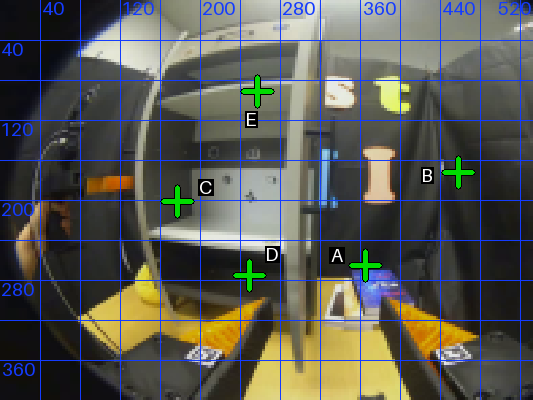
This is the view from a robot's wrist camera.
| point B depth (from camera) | 644 mm |
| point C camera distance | 743 mm |
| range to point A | 935 mm |
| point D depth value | 678 mm |
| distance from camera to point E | 521 mm |
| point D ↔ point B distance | 981 mm |
